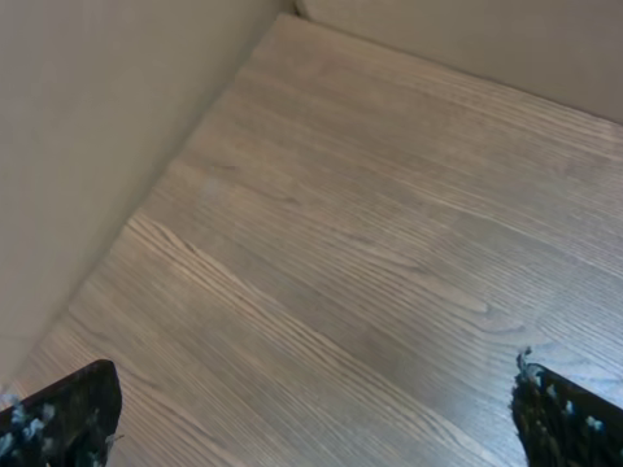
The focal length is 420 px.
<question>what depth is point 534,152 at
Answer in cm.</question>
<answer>48.2 centimeters.</answer>
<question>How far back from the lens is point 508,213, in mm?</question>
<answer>468 millimeters.</answer>
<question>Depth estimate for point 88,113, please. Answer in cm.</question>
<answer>50.6 centimeters.</answer>
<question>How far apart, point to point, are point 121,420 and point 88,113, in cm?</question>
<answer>37.4 centimeters.</answer>
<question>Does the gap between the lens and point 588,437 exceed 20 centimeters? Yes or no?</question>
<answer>No.</answer>
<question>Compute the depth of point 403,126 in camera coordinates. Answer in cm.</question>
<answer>54.1 centimeters.</answer>
